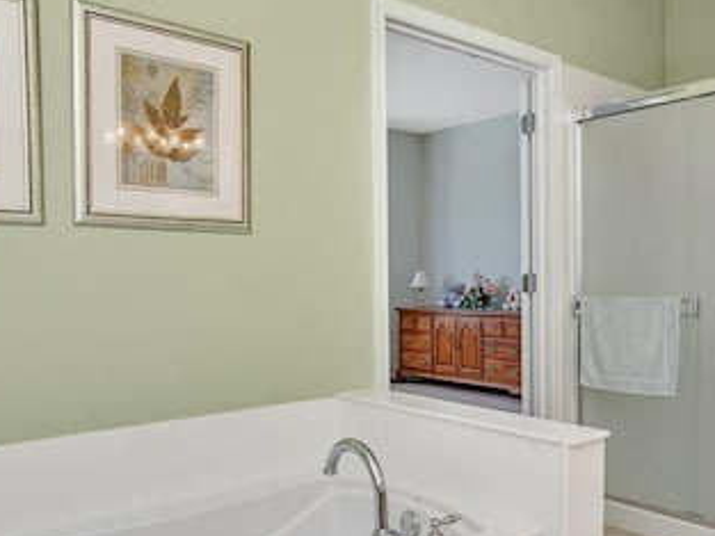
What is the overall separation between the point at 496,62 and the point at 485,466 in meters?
1.80

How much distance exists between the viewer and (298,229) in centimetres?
224

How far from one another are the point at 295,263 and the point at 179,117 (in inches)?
21.3

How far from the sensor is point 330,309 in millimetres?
2297

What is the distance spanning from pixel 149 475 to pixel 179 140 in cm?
92

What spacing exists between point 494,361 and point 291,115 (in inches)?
161

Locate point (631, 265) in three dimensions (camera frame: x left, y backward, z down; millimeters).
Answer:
(-1214, -2864, -11)

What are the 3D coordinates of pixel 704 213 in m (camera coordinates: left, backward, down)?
(-1.42, -2.61, -0.23)

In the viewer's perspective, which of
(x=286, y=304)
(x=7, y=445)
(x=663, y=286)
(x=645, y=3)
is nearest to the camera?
(x=7, y=445)

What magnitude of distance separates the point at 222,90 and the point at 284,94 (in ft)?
0.67

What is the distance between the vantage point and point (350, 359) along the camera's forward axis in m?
2.35

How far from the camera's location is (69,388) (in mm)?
1871

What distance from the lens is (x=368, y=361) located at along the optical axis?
2.39 meters

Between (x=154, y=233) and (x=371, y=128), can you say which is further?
(x=371, y=128)

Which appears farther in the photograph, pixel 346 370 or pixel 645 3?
pixel 645 3

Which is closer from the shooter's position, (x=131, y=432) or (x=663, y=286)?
(x=131, y=432)

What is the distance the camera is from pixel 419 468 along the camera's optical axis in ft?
6.33

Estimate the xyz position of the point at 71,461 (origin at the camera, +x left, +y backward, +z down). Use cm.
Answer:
(69, -185, 49)

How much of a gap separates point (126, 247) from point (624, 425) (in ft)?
7.15

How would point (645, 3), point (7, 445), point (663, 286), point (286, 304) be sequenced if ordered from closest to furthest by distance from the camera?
point (7, 445) < point (286, 304) < point (663, 286) < point (645, 3)

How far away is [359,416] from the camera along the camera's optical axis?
7.16 feet

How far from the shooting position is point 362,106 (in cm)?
237

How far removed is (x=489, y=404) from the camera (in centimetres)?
555
